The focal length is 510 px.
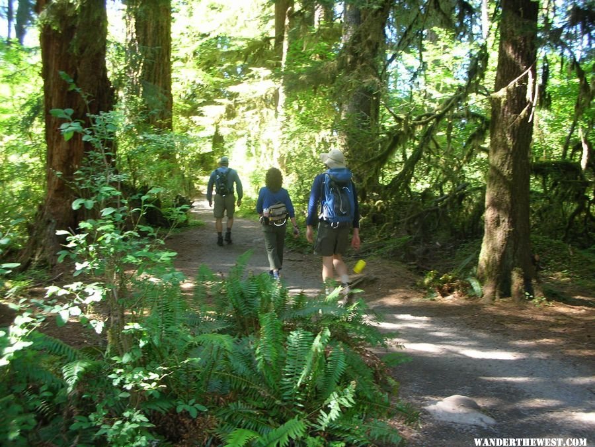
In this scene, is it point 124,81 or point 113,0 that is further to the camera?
point 124,81

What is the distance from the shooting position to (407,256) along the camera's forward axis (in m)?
11.1

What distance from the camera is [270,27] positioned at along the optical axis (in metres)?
23.0

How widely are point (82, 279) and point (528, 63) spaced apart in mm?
7673

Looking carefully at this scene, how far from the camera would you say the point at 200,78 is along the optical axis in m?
25.1

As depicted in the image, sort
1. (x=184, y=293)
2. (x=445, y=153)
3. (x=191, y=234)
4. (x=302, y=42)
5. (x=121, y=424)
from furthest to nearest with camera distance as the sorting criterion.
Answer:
(x=302, y=42) > (x=191, y=234) > (x=445, y=153) > (x=184, y=293) > (x=121, y=424)

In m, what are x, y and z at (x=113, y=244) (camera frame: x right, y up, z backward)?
(-1.40, -0.16, -3.84)

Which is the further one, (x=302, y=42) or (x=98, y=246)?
(x=302, y=42)

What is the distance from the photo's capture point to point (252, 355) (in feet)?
14.7

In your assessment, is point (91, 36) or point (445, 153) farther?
point (445, 153)

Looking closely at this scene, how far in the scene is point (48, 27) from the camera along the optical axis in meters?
8.88

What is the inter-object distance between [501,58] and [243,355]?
6.39 m

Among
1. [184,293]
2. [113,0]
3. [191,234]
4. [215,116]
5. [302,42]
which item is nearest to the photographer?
[184,293]

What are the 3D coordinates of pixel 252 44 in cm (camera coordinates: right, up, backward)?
(-194, 776, -2197)

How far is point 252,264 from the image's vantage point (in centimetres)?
1131

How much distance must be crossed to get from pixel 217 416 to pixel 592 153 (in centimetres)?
947

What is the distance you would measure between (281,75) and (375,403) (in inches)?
448

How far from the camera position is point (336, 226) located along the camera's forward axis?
7156 millimetres

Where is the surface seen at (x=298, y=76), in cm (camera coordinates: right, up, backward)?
(3, 389, -1338)

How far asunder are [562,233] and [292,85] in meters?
7.50

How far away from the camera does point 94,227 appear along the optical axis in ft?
14.1

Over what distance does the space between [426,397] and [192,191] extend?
59.0 feet

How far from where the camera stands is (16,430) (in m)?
3.05
